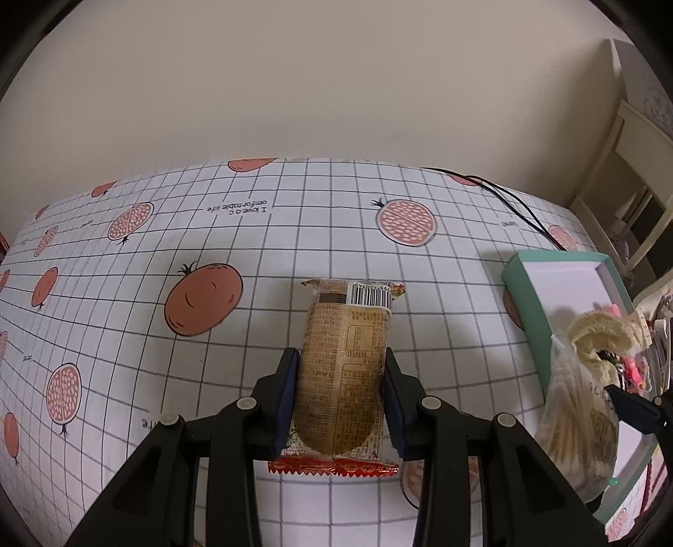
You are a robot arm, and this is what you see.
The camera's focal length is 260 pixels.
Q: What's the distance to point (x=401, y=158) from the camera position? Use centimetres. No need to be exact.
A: 36 cm
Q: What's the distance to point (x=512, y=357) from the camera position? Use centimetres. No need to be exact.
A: 17 cm
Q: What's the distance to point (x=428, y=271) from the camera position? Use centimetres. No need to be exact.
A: 21 cm
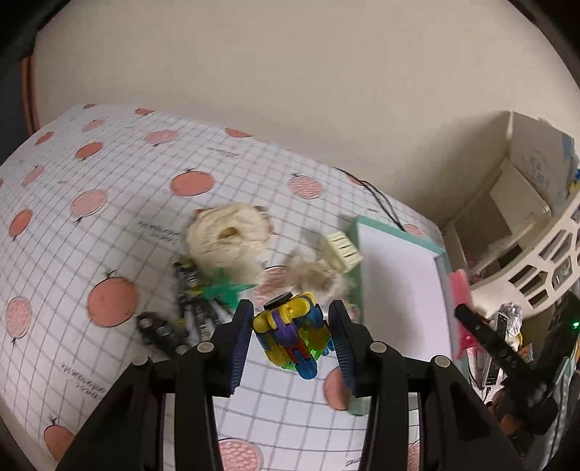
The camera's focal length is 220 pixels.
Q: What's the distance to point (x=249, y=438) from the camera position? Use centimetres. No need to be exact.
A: 16 cm
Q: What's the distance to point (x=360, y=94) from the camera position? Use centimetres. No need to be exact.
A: 38 cm
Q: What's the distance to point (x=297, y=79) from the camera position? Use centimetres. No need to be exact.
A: 39 cm
